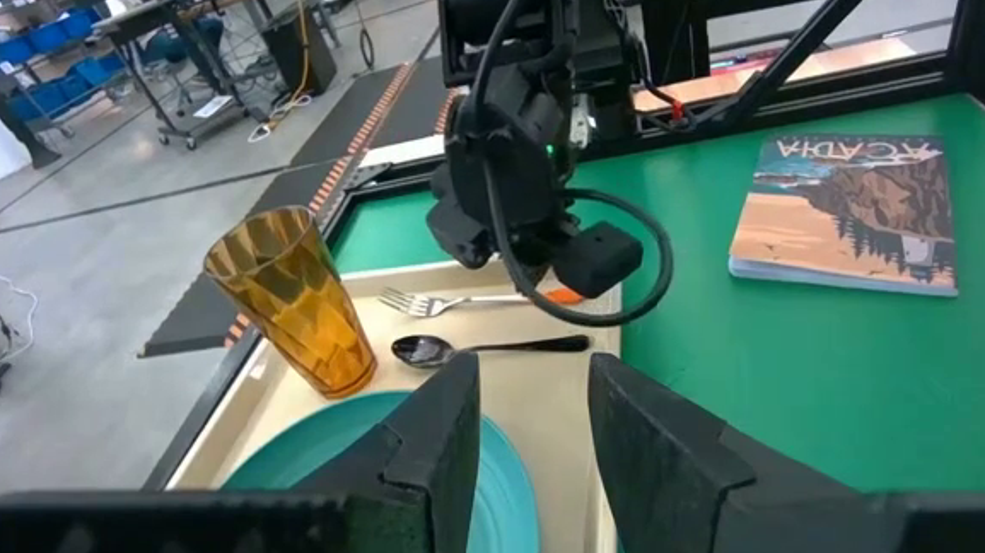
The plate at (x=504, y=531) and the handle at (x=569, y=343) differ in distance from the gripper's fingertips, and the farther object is the handle.
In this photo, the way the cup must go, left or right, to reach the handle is right.
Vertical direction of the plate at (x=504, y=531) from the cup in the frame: down
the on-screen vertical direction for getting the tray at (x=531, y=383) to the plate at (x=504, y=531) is down
